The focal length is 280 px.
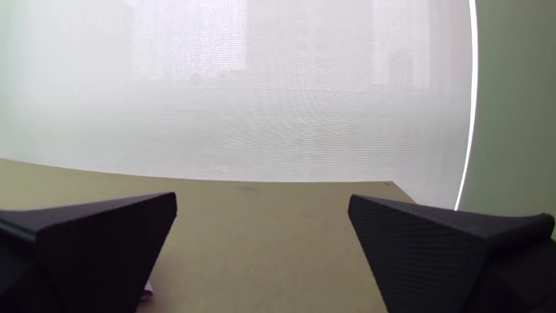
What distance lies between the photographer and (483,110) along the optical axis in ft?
1.946

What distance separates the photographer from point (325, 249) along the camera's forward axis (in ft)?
1.123

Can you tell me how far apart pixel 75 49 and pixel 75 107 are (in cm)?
15.1

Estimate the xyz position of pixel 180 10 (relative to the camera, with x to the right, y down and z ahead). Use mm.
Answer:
(-211, -313, 510)

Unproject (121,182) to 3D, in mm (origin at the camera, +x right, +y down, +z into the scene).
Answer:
(-330, 62, 518)

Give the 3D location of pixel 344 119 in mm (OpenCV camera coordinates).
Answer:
(145, -79, 585)

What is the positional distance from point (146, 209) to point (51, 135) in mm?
746

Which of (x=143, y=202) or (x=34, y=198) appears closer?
(x=143, y=202)

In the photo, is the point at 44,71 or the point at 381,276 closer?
the point at 381,276

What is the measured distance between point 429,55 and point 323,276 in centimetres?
55.0

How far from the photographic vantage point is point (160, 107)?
1.841 ft

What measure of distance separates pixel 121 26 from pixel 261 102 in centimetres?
37.7

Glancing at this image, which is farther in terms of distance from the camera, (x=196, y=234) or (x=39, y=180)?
(x=39, y=180)

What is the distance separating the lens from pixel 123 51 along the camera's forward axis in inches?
20.69

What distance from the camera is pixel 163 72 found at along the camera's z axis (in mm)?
543

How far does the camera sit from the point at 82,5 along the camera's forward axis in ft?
1.582

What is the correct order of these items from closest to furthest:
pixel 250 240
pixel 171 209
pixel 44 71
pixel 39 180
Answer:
pixel 171 209, pixel 250 240, pixel 39 180, pixel 44 71

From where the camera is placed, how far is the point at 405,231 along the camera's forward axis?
0.071 metres

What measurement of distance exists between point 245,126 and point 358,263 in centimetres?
37.2

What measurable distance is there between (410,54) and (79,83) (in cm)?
80.0

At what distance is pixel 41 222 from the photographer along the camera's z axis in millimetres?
42

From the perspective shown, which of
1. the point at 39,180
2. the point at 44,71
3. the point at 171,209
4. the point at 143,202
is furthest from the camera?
the point at 44,71

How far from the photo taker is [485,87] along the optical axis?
0.573 meters
